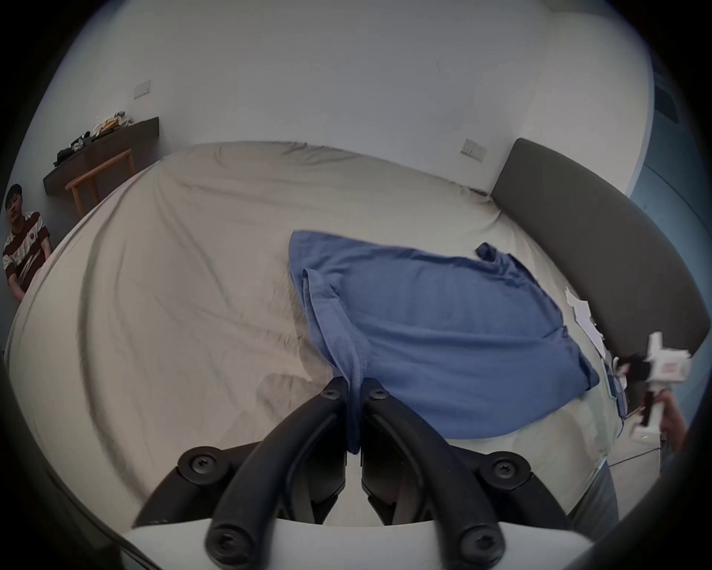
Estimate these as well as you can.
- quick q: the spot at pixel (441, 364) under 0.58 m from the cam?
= yes
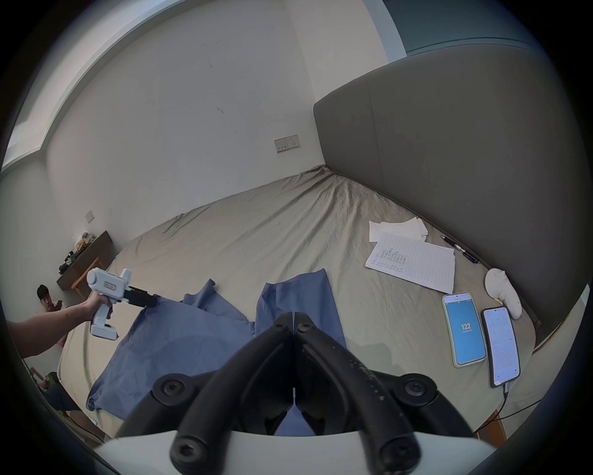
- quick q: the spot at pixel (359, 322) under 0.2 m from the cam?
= no
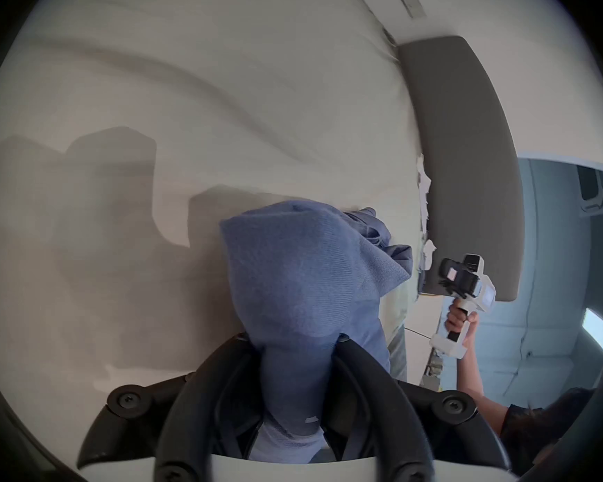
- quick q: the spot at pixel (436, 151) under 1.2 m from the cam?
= yes
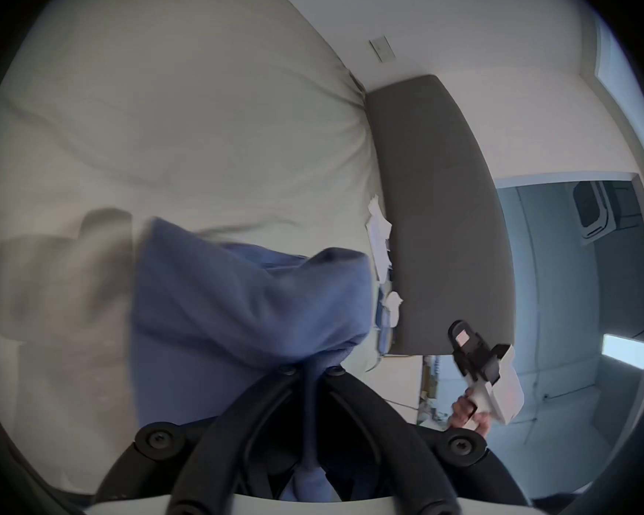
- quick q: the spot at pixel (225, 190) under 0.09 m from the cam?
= no
